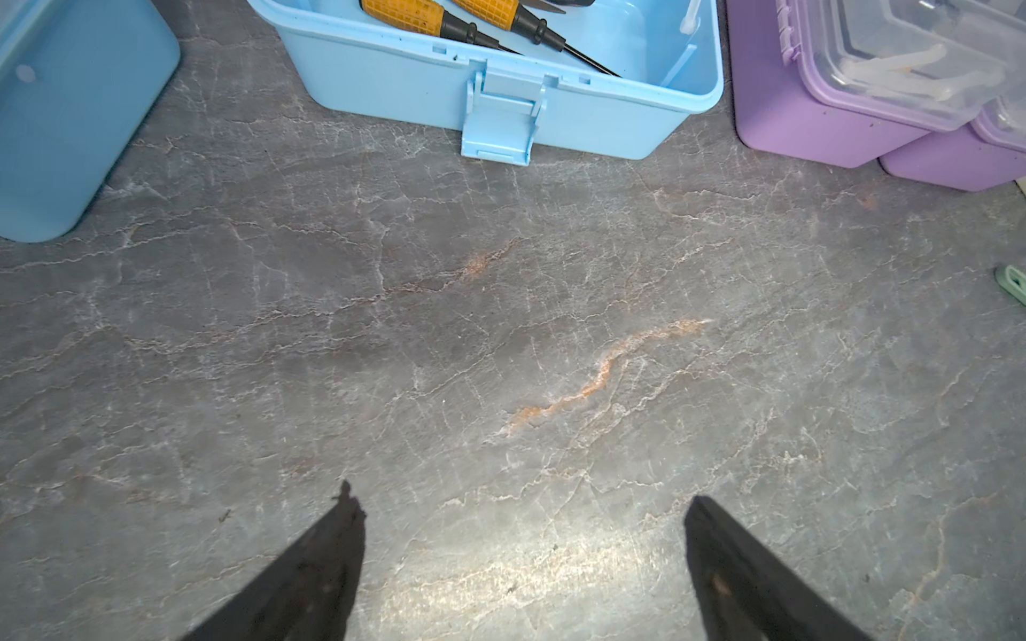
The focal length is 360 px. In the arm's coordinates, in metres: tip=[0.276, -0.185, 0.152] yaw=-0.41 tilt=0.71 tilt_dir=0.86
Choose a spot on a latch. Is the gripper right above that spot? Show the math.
Latch: at (504, 94)
Where the gripper would land: (461, 448)
Offset right in the picture ≈ 0.015 m
Offset up in the picture ≈ 0.195 m
Picture right, in the arm's axes = (cos(yaw), sin(yaw)) = (cos(-0.41), sin(-0.41)) = (0.917, -0.399)
Picture up, in the arm's axes = (-sin(yaw), cos(yaw)) = (0.399, 0.917)
Move = offset right · picture right + offset up · picture up = 0.015 · (0.917, -0.399) + 0.195 · (0.399, 0.917) = (0.092, 0.173) m
Target = tip + move = (0.276, -0.185) + (0.092, 0.173) = (0.368, -0.012) m
Length of the move = √(0.092² + 0.173²) = 0.196 m
Lined up (within 0.02 m)? 0.196 ≥ 0.02, so no
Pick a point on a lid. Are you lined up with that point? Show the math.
Lid: at (914, 63)
Where the gripper would land: (461, 448)
Offset right in the picture ≈ 0.290 m
Offset up in the picture ≈ 0.236 m
Picture right, in the arm's axes = (cos(yaw), sin(yaw)) = (cos(-0.41), sin(-0.41)) = (0.917, -0.399)
Picture up, in the arm's axes = (-sin(yaw), cos(yaw)) = (0.399, 0.917)
Move = offset right · picture right + offset up · picture up = 0.290 · (0.917, -0.399) + 0.236 · (0.399, 0.917) = (0.360, 0.101) m
Target = tip + move = (0.276, -0.185) + (0.360, 0.101) = (0.636, -0.084) m
Length of the move = √(0.360² + 0.101²) = 0.374 m
Lined up (within 0.02 m)? 0.374 ≥ 0.02, so no
